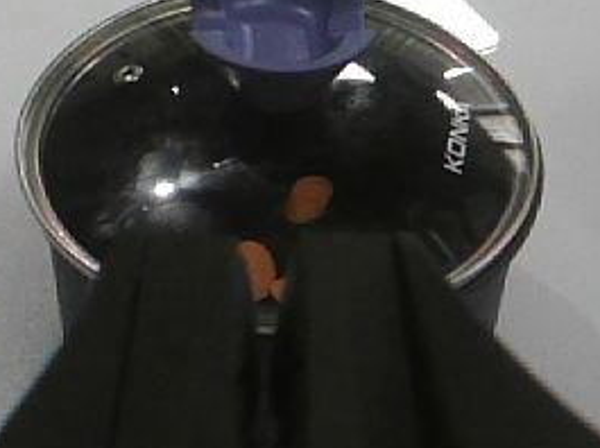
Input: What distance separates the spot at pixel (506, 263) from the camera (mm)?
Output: Relative to the camera, the spot at pixel (506, 263) sits at a depth of 359 mm.
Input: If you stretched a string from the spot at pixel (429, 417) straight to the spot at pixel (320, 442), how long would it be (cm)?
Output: The real-world distance between the spot at pixel (429, 417) and the spot at pixel (320, 442) is approximately 0.9 cm.
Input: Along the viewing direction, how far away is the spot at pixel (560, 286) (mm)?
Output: The camera sees the spot at pixel (560, 286) at a depth of 453 mm.
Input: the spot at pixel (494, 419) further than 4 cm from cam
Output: Yes
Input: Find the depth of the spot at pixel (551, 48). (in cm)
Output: In camera coordinates, the spot at pixel (551, 48) has a depth of 57.0 cm.
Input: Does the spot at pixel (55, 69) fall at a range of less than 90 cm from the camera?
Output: Yes
